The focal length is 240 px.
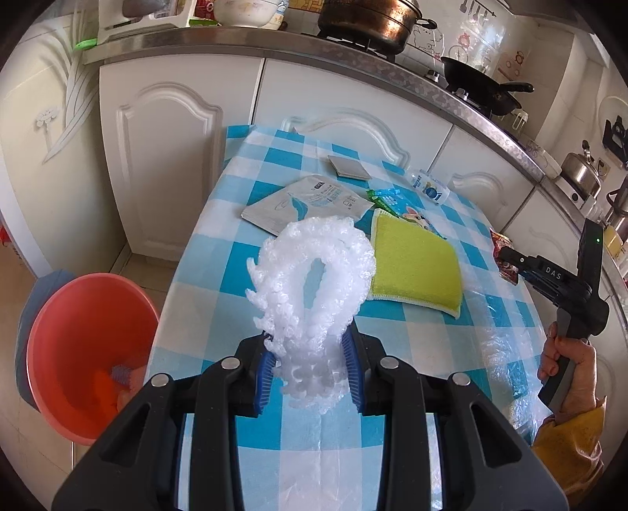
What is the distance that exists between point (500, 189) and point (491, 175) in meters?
0.07

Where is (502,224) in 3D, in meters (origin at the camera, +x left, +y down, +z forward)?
(-0.647, -0.107, 0.614)

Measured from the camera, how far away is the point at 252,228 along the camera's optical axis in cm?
23.1

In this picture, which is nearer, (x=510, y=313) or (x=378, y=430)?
(x=378, y=430)

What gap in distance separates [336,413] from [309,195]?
228mm

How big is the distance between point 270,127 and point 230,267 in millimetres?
353

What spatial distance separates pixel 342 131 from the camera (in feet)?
1.44

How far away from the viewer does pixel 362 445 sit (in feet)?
0.41

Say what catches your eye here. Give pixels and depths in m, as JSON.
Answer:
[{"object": "checked table", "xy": [432, 346], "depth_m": 0.200}]

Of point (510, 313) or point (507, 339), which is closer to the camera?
point (507, 339)

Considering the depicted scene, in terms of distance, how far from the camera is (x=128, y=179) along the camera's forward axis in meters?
0.47

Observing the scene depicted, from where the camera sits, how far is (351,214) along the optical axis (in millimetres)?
278

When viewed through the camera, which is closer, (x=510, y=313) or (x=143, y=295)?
(x=143, y=295)

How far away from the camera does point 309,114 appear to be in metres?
0.41

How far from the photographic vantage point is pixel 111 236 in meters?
0.63

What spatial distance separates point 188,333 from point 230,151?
34.1 cm

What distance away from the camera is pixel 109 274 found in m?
0.22

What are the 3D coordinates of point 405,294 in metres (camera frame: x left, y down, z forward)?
(-0.091, 0.036, 0.215)
